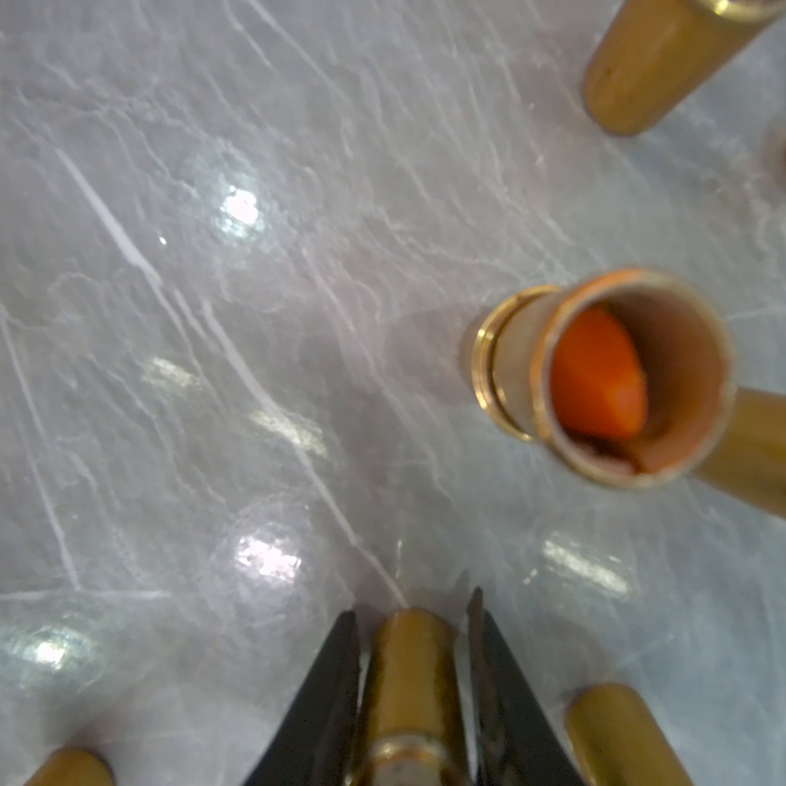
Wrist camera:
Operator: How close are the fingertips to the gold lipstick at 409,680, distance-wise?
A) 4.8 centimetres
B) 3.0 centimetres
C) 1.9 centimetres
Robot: C) 1.9 centimetres
